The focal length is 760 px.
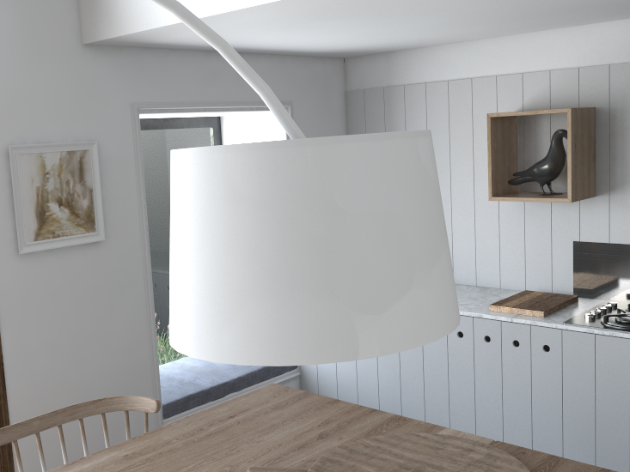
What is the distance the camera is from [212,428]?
2.48m

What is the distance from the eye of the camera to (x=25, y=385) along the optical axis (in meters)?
3.35

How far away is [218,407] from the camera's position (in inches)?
105

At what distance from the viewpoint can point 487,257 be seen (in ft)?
14.3

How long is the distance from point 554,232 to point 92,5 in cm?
260

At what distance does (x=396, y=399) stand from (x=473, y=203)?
47.0 inches

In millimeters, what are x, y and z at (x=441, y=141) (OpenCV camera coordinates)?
(738, -557, 4471)

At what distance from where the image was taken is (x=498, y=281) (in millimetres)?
4350

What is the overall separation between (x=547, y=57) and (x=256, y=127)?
173 cm

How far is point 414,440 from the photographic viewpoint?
89.0 inches

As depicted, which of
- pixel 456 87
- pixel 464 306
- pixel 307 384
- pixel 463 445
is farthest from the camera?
pixel 307 384

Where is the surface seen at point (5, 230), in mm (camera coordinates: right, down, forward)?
(-1334, -24, 3240)

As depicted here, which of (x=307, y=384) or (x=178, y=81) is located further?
(x=307, y=384)

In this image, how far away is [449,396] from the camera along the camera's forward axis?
3986 millimetres

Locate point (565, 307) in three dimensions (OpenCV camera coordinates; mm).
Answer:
(1256, 359, 3839)

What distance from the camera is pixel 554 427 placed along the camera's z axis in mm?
3616

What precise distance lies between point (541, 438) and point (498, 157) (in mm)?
1425

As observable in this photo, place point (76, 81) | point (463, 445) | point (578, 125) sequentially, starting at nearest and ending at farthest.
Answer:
point (463, 445) < point (76, 81) < point (578, 125)

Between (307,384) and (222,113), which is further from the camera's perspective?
(307,384)

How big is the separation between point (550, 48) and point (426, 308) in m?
3.31

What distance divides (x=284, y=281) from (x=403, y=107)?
3.78 m

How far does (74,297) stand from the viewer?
3508mm
